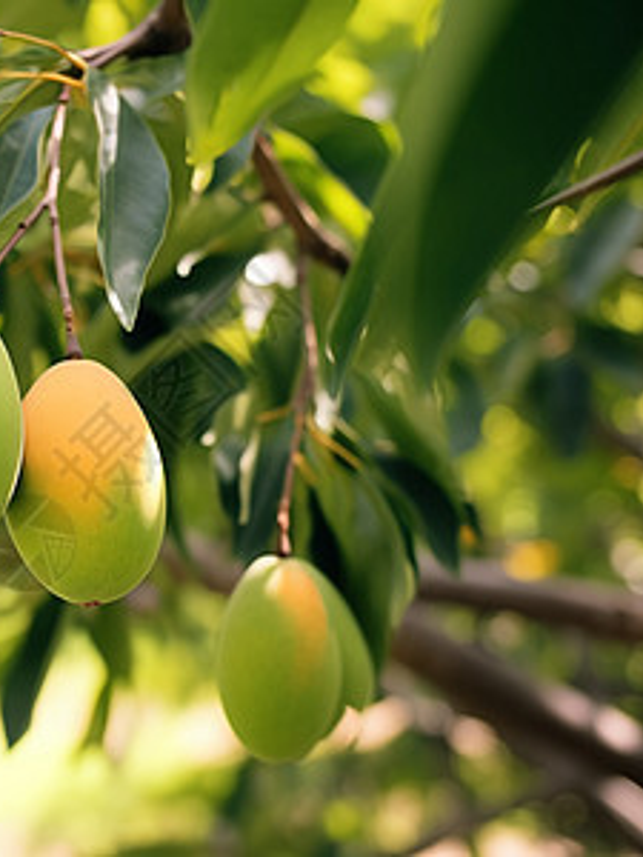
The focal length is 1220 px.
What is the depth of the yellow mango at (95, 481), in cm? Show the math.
Opposite edges: (104, 365), (71, 603)
True size ≈ 9.8 cm
Size in the image = √((104 − 71)² + (603 − 365)²) = 240 px
Depth = focal length × true size / size in the image = 1220 × 9.8 / 240 = 49.8 cm
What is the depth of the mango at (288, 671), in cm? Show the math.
Opposite edges: (280, 556), (280, 763)
True size ≈ 10.4 cm
Size in the image = 763 − 556 = 207 px
Depth = focal length × true size / size in the image = 1220 × 10.4 / 207 = 61.3 cm
